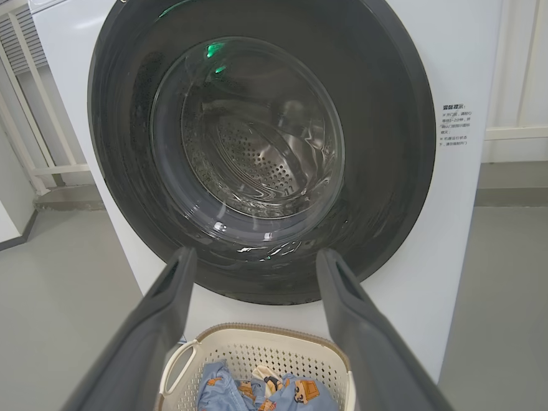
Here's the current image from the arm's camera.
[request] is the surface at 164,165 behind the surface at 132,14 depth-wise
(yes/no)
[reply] Yes
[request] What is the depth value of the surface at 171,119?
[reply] 45.7 centimeters
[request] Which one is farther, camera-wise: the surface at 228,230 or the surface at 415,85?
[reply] The surface at 228,230
